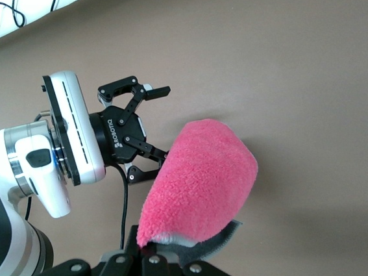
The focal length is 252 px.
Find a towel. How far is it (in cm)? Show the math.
Location: (202, 182)
Endpoints: (158, 173), (237, 213)
Size in the image = sqrt((237 - 158)**2 + (213 - 173)**2) = 89 px
Actual size ~ 6.2 cm
Depth = focal length * actual size / size in the image = 252 * 6.2 / 89 = 17.6 cm
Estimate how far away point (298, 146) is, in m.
0.469
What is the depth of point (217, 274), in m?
0.106
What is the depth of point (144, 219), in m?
0.144
